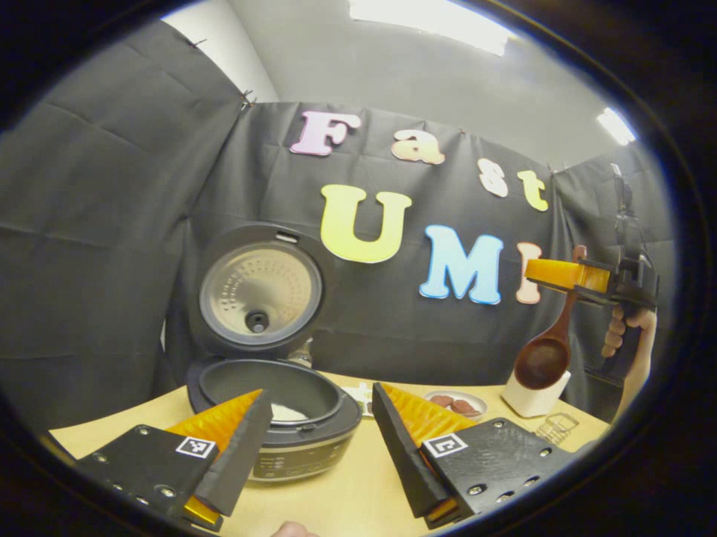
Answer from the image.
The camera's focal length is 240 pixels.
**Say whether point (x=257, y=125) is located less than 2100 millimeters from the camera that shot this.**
Yes.

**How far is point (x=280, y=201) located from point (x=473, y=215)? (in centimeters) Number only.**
88.8

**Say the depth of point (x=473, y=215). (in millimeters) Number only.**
1026

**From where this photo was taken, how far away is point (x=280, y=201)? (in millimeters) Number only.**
958

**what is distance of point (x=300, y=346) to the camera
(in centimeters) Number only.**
49.1

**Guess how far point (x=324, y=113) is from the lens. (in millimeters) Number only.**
1088

